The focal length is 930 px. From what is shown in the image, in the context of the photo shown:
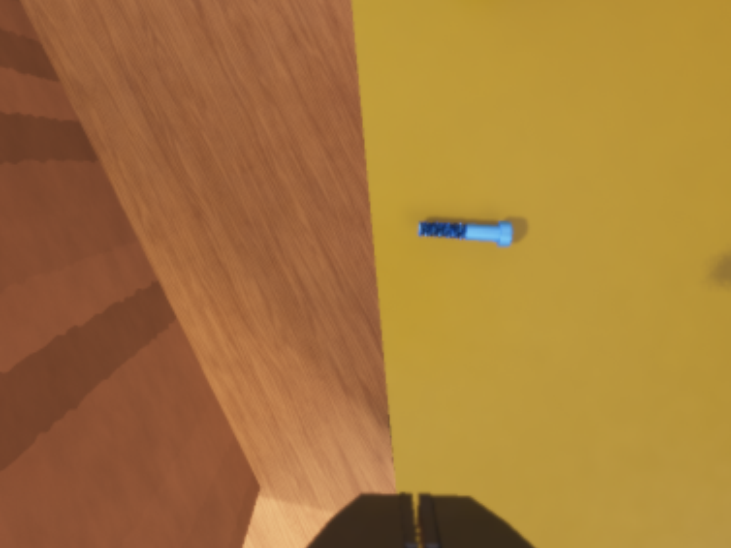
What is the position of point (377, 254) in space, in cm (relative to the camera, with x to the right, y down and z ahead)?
(0.3, -0.6, 28.1)

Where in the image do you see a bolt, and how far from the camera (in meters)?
(470, 231), 0.274 meters

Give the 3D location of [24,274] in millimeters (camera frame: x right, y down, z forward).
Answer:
(-293, 0, 798)

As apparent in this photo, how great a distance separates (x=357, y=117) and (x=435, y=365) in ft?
3.04

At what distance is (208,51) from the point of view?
1.17 metres

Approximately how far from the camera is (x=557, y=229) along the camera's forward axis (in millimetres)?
281

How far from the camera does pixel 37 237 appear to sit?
0.87 meters

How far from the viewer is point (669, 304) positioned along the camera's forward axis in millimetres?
284

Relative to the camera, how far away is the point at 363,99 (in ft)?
0.91

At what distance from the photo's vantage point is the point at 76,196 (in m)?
1.03

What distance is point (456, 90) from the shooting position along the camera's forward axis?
0.28 m

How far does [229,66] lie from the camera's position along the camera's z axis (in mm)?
1175
